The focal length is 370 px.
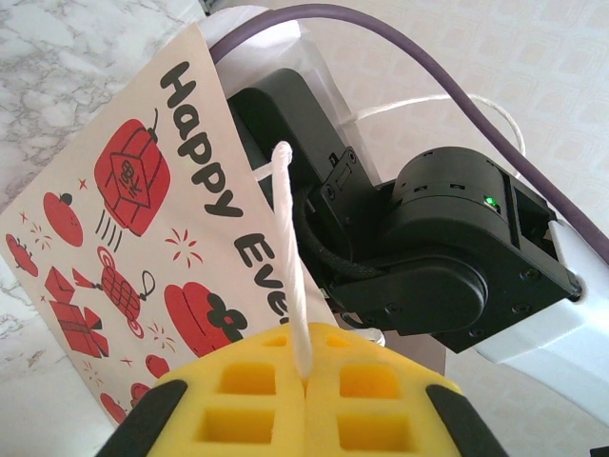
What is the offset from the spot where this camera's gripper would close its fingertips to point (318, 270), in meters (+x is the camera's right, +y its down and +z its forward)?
(0.006, -0.010, 0.071)

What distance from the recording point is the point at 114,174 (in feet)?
0.602

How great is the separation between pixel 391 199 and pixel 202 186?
0.272ft

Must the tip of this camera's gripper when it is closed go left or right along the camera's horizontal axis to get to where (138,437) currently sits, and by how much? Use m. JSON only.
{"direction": "left", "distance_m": 0.023}

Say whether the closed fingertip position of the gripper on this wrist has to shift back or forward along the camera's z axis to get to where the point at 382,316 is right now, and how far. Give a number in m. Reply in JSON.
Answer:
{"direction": "forward", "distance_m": 0.060}

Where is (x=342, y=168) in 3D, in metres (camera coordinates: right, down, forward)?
(0.018, -0.027, 0.176)

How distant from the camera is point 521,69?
0.479m

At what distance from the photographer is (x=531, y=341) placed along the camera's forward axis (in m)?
0.153

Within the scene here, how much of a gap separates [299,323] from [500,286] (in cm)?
10.0

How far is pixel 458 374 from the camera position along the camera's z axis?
26.11 inches

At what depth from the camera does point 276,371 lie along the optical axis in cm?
6.8

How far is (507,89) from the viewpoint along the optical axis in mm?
493

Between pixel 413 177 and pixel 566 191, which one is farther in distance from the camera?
pixel 566 191

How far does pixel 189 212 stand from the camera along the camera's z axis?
0.533ft

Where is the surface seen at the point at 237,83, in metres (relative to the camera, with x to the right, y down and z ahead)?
(-0.035, -0.077, 0.199)

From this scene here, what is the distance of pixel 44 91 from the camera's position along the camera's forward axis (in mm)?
356

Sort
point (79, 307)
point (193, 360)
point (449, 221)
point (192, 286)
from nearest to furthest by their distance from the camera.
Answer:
point (449, 221) < point (192, 286) < point (193, 360) < point (79, 307)

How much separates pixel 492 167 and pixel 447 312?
75mm

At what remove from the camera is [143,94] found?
0.159m

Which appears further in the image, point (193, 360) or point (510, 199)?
point (193, 360)

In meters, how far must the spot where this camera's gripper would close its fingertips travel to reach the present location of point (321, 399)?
0.037

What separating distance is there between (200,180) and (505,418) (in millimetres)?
725

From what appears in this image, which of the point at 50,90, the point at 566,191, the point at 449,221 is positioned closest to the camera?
the point at 449,221

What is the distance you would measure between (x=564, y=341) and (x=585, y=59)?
1.489 ft

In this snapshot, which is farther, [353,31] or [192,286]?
[353,31]

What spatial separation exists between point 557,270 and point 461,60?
1.512ft

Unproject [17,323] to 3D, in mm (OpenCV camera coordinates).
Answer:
(-222, 75, 287)
